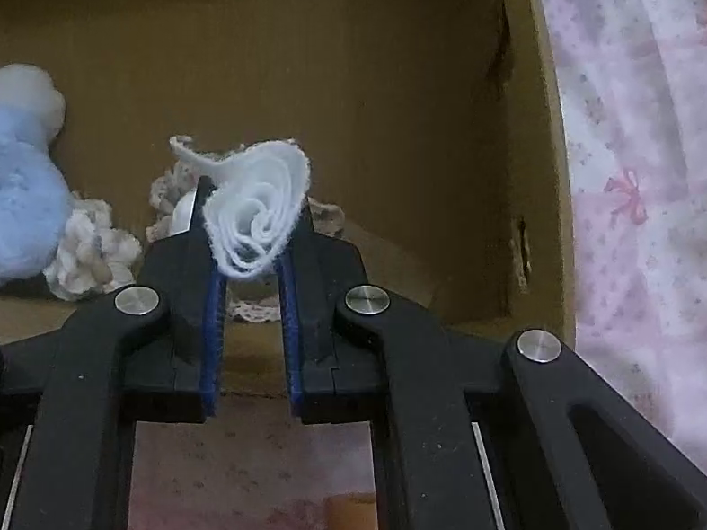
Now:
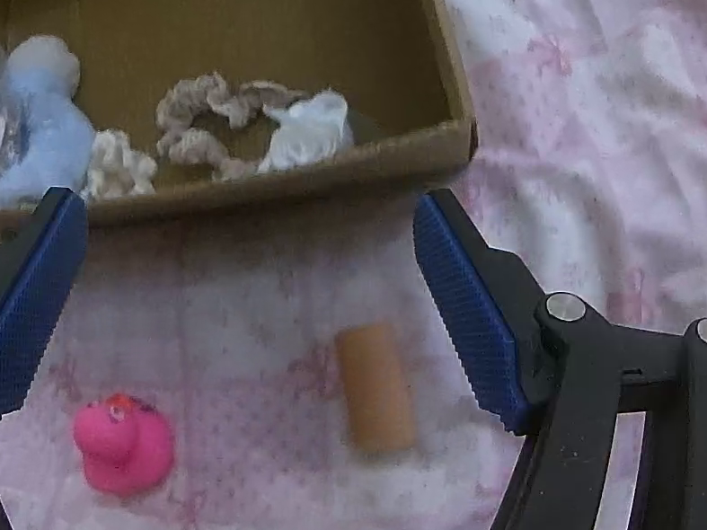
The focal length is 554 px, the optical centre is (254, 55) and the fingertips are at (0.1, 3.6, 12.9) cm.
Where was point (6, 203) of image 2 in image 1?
out of view
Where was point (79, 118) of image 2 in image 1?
[54, 179]
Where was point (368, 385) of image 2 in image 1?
out of view
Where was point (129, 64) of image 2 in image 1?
[127, 114]
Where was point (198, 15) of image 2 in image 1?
[218, 72]
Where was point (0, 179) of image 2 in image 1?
out of view
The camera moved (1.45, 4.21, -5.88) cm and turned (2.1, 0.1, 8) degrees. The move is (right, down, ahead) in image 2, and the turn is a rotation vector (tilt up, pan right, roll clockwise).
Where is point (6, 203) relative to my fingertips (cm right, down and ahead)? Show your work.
In image 1: out of view, so can't triangulate
Estimated depth ≈ 25.4 cm
Right of the camera ≈ -12.6 cm
Down from the camera ≈ 7.5 cm
From the fingertips = (right, down, depth) − fingertips = (-12.6, 7.5, 25.4) − (0.1, 3.6, 12.9) = (-12.7, 3.9, 12.5) cm
Would the fingertips close on that exact spot? no
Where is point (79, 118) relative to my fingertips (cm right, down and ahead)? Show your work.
In image 1: (54, 179)
Lens distortion: noticeable, but triangulation still works here
Without the rotation = (54, 179) rotated by (-2.1, -0.1, -8) degrees = (72, 228)
Disparity in y = 228 − 118 = 110 px
Pixels from centre = 228 − 55 = 173 px
Depth = (focal length × move down − pixels from centre × move ahead) / disparity = (554 × 4.21 − 173 × (-5.88)) / 110 = (2332.34 − (-1017.24)) / 110 = 3349.58 / 110 = 30.5 cm
Right of the camera ≈ -10.0 cm
Down from the camera ≈ 3.6 cm
From the fingertips = (right, down, depth) − fingertips = (-10.0, 3.6, 30.5) − (0.1, 3.6, 12.9) = (-10.1, 0.0, 17.6) cm
Would the fingertips close on that exact spot? no
